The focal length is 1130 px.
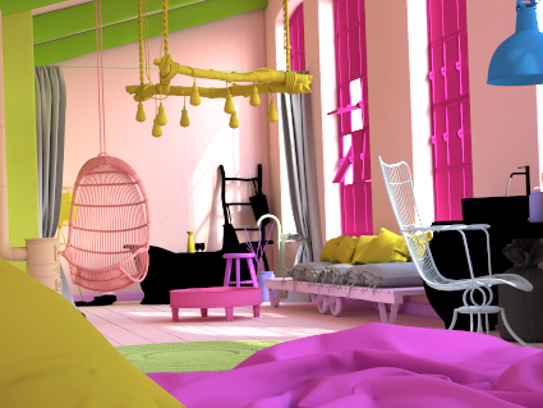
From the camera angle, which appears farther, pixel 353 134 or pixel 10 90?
pixel 353 134

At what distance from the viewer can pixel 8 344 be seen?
4.69 ft

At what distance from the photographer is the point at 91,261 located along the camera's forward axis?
1456 centimetres

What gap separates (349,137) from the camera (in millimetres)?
13205

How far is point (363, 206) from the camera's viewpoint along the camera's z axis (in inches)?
492

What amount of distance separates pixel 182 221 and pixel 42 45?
289 centimetres

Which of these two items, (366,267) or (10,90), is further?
(10,90)

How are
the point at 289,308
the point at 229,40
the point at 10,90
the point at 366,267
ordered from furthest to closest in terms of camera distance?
the point at 229,40 > the point at 289,308 > the point at 10,90 > the point at 366,267

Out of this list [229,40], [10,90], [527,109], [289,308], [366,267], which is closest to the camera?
[527,109]

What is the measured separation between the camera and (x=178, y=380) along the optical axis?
2929mm

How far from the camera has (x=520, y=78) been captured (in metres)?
7.47

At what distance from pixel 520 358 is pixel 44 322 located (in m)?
2.12

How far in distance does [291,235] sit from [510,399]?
1177 centimetres

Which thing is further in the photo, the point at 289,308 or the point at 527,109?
the point at 289,308

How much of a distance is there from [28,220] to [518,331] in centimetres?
545

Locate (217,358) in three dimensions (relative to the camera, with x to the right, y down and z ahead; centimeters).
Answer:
(-32, 92, 669)

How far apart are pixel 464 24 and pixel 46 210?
516 cm

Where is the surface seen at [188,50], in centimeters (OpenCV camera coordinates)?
(-110, -203, 1502)

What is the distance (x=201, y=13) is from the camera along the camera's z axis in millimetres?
14905

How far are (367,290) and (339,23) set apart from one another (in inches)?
179

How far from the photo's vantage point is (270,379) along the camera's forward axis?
9.12ft

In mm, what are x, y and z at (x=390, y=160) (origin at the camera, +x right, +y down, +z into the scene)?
(1159, -423, 11135)

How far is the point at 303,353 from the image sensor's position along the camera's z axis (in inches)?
123
